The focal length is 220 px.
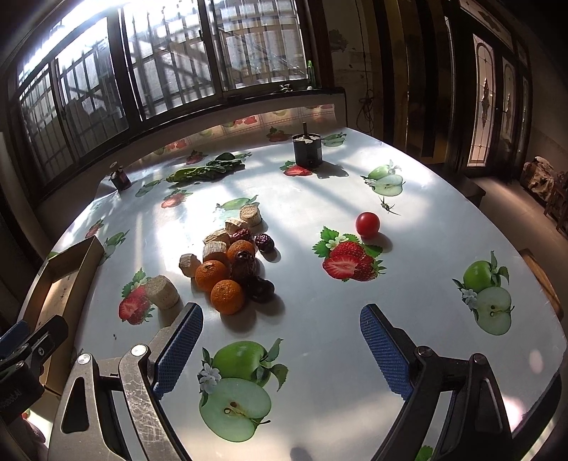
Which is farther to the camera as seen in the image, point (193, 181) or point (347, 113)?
point (347, 113)

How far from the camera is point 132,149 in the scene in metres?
1.05

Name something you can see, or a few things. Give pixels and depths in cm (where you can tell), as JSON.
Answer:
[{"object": "cherry tomato", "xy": [367, 224], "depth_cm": 23.4}, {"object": "dark cup", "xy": [307, 151], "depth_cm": 39.6}, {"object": "insect", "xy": [387, 207], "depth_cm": 28.3}, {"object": "open cardboard box", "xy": [71, 273]}, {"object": "small dark jar", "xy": [120, 179], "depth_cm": 56.2}]

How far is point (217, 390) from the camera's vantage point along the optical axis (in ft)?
0.47

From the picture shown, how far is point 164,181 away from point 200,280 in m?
0.44

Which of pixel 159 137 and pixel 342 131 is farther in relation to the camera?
pixel 159 137

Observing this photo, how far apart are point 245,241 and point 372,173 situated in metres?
0.27

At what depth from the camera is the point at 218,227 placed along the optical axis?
308mm

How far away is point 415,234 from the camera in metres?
0.24

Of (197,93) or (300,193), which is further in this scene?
(197,93)

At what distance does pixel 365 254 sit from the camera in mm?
230

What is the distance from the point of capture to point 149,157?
24.43 inches

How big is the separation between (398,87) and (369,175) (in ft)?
3.50

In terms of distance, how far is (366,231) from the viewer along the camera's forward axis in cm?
23.7

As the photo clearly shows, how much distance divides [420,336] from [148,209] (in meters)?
0.50

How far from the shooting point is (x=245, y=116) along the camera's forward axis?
43.43 inches

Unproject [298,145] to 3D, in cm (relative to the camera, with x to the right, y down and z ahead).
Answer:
(3.6, -19.6, 39.8)

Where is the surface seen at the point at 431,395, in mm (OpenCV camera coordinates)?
(47, 47, 43)
